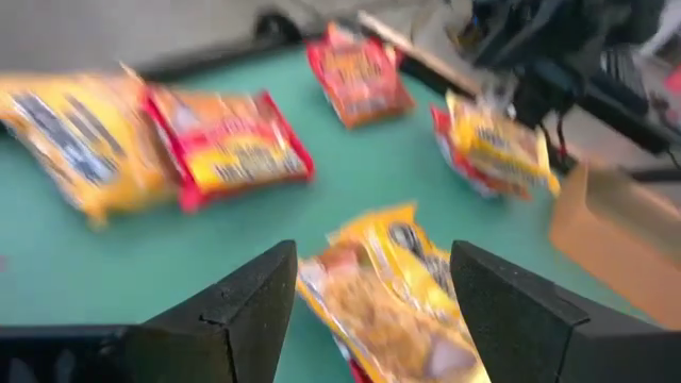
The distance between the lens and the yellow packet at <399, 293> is 0.222 m.
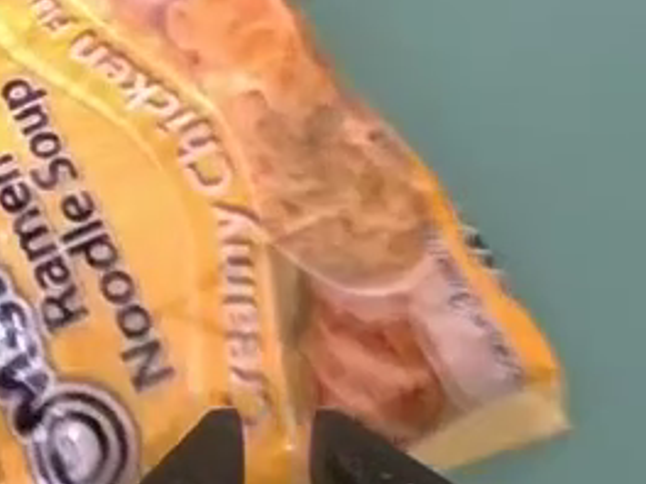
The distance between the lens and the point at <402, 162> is 0.183 m.
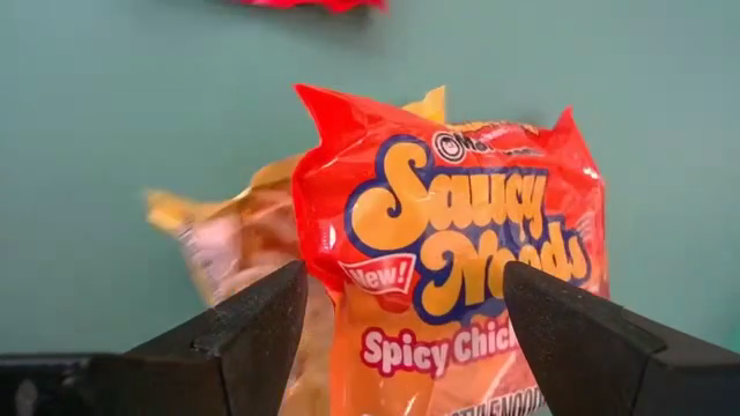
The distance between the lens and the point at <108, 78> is 0.145 m.
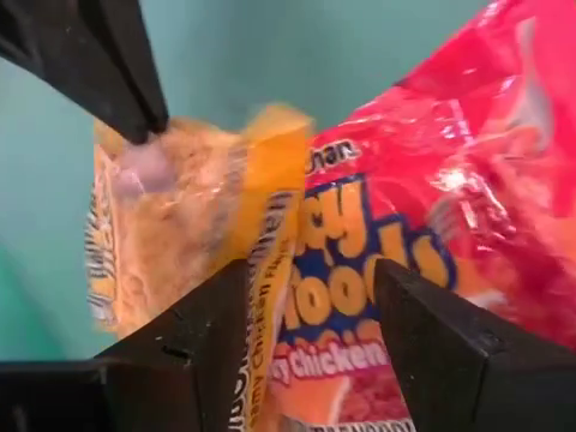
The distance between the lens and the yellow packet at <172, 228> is 0.111 m.
